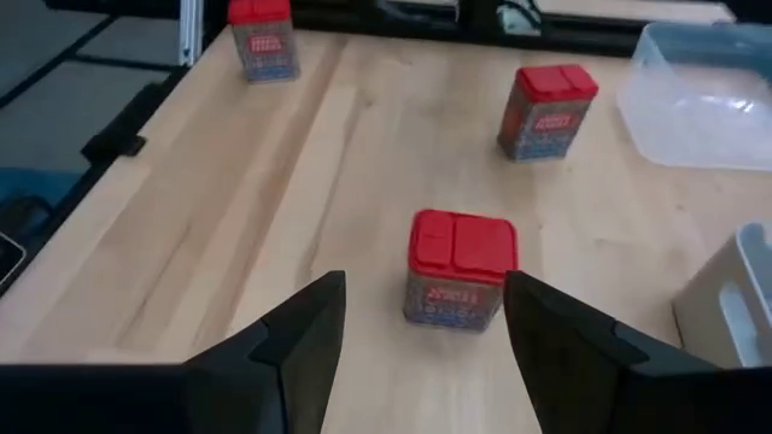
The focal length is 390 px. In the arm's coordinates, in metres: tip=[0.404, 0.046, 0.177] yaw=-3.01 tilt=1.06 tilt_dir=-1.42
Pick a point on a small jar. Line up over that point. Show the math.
Small jar: pixel (462, 254)
Where the gripper would land: (413, 430)
Error right in the picture ≈ 0.030 m
Error up in the picture ≈ 0.077 m
Picture right, in the arm's axes = (cos(yaw), sin(yaw)) = (cos(-3.01), sin(-3.01)) = (-0.991, -0.131)
Picture up, in the arm's axes = (-sin(yaw), cos(yaw)) = (0.131, -0.991)
Move = error right × picture right + error up × picture up = 0.030 × (-0.991, -0.131) + 0.077 × (0.131, -0.991) = (-0.020, -0.080) m
New position = tip + move = (0.404, 0.046) + (-0.020, -0.080) = (0.384, -0.034) m
Distance to move = √((-0.020)² + (-0.080)²) = 0.082 m
Lined up to begin with (within 0.02 m)? 0.082 ≥ 0.02, so no
